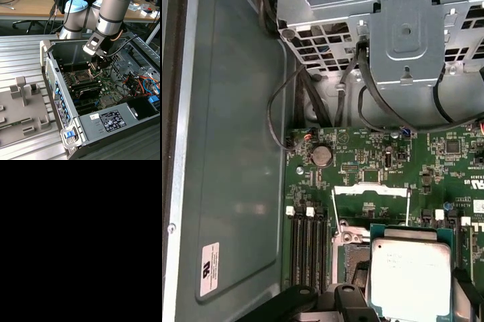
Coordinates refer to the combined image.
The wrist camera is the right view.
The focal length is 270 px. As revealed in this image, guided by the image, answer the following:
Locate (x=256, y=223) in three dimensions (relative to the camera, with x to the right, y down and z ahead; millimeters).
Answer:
(-56, 53, 224)

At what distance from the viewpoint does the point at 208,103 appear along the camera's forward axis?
167 mm

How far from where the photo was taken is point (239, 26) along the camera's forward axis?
0.661ft

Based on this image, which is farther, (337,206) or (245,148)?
(337,206)

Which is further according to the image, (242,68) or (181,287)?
(242,68)

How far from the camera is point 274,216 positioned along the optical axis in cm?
25.8

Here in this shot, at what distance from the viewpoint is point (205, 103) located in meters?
0.17

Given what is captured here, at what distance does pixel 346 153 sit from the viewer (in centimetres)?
26.3

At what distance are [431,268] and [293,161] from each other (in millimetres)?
175

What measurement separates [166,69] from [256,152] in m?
0.10

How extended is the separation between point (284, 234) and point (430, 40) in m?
0.21

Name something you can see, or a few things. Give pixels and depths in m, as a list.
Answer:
- cpu [411,272]: 0.137 m

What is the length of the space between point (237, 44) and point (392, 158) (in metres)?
0.16

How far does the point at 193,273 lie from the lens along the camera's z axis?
0.15 m

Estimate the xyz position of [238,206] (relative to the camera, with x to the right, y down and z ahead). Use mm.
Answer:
(-63, 34, 199)

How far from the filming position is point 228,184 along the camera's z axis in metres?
0.19

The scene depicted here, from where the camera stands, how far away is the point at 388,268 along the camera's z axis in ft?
0.46

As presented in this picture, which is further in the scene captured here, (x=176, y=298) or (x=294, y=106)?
(x=294, y=106)
